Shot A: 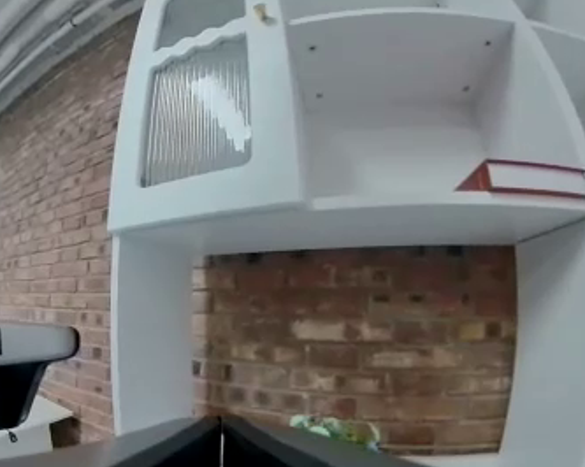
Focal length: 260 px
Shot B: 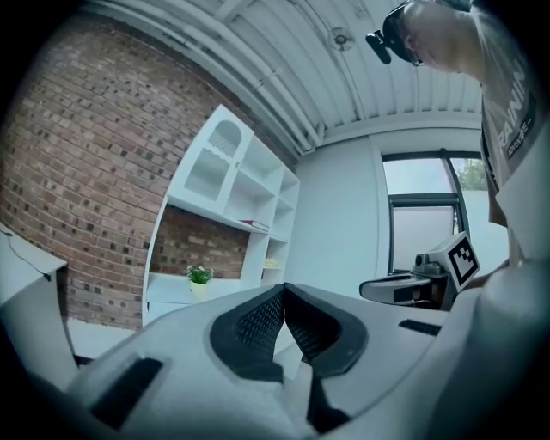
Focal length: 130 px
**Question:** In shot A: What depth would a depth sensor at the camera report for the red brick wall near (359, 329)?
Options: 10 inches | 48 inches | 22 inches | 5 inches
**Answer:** 22 inches

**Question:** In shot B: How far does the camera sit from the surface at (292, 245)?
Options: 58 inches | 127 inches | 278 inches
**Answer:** 58 inches

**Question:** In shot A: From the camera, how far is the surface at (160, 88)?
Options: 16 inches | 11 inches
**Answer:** 16 inches

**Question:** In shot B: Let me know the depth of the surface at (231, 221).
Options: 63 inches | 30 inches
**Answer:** 30 inches

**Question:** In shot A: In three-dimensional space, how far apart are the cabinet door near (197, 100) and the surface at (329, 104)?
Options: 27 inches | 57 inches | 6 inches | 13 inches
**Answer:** 13 inches

